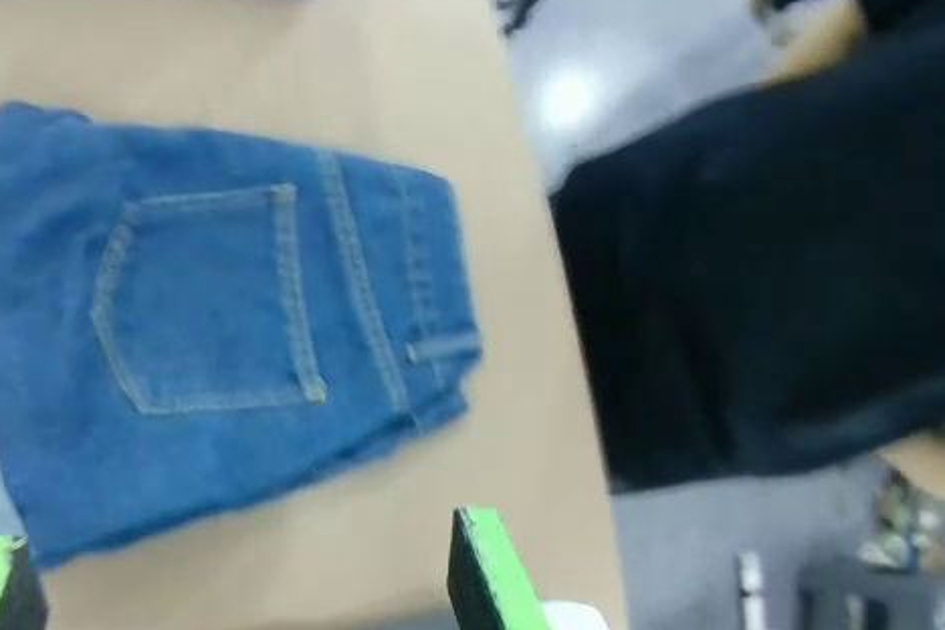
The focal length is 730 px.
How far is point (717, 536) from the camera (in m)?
1.57
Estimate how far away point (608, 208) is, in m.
0.61
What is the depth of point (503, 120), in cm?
54.7
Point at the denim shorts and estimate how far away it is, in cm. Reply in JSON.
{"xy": [192, 322], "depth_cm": 40.4}
